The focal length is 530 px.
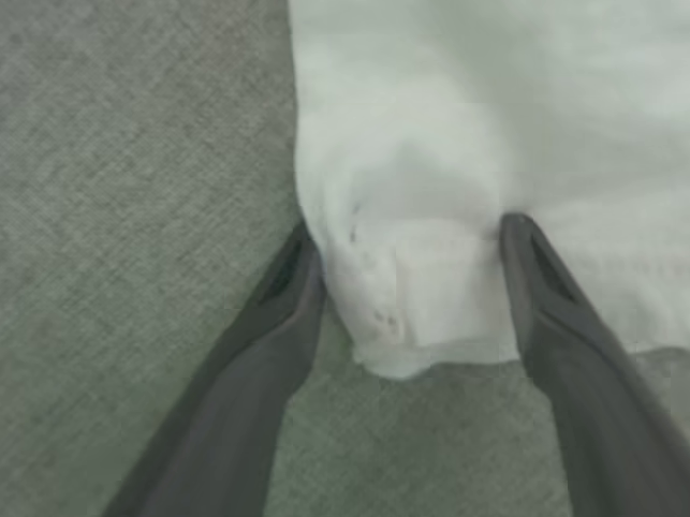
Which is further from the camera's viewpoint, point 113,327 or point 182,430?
point 113,327

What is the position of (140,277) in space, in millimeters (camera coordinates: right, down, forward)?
(-34, 3, 92)

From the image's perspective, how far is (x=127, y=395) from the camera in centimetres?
9.8

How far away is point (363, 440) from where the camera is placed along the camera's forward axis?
0.322 ft

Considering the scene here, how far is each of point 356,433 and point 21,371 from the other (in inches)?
2.33

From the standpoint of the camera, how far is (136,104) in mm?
84

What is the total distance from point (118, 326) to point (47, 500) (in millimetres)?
38

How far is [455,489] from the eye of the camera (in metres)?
0.100

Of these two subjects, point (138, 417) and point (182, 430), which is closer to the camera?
point (182, 430)

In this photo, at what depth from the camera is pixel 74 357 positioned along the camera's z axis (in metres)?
0.096

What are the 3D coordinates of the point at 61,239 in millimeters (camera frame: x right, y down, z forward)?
(-47, -3, 91)

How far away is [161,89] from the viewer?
8.3 cm

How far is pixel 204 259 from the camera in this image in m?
0.090

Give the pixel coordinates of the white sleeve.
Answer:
(568, 98)

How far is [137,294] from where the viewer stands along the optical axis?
0.303ft

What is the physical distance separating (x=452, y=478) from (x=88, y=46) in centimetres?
9.7

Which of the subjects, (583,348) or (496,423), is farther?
(496,423)

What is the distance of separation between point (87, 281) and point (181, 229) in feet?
0.061
